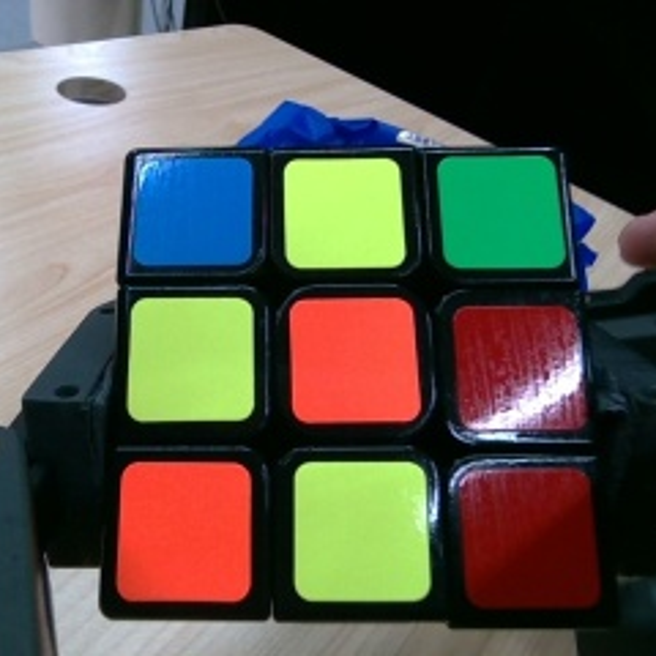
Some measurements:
Q: Check whether the cube measures more than 0.08 m from side to side. True or false?
A: false
